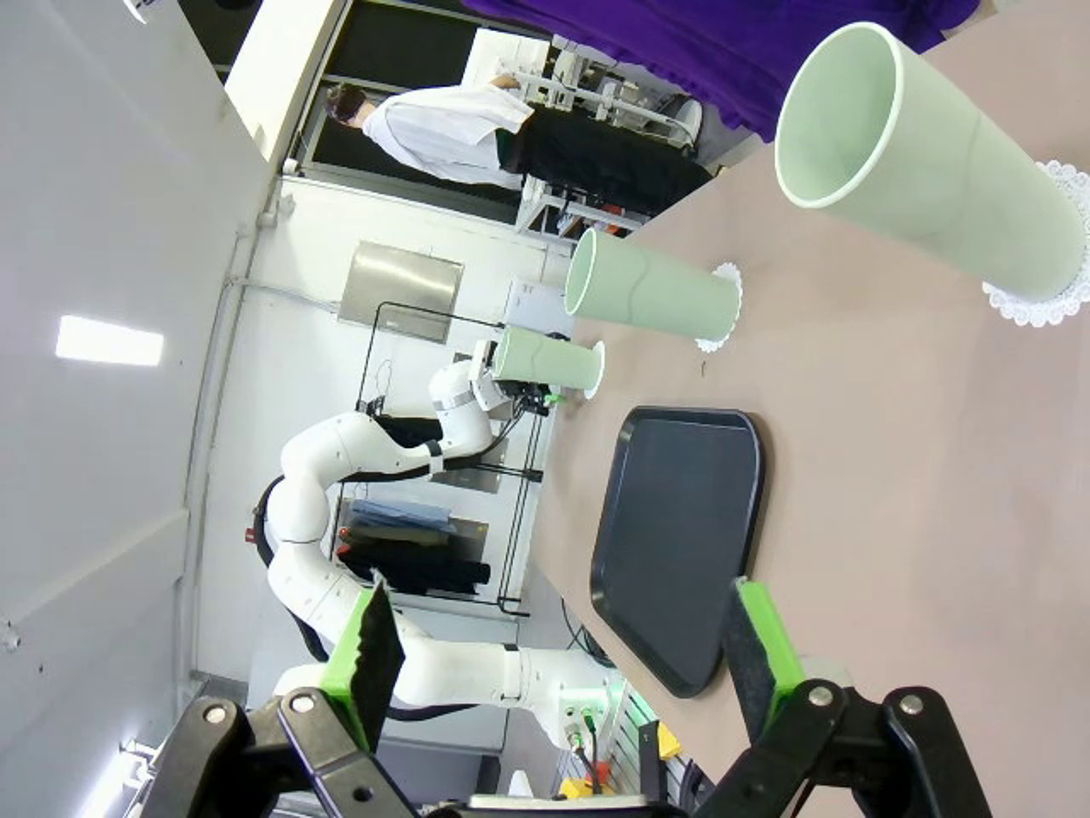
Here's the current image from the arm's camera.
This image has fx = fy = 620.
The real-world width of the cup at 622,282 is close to 7.2 centimetres.
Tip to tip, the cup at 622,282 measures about 17.6 centimetres.
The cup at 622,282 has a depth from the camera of 56.6 centimetres.
